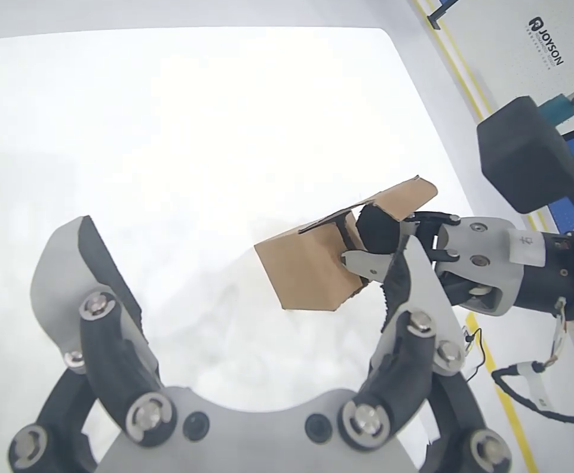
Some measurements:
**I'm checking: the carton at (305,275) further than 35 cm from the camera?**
No

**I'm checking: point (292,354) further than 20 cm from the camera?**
Yes

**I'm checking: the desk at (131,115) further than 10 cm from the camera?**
Yes

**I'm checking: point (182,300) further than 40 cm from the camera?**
No

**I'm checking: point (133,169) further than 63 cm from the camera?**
No

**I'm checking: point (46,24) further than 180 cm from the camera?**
No

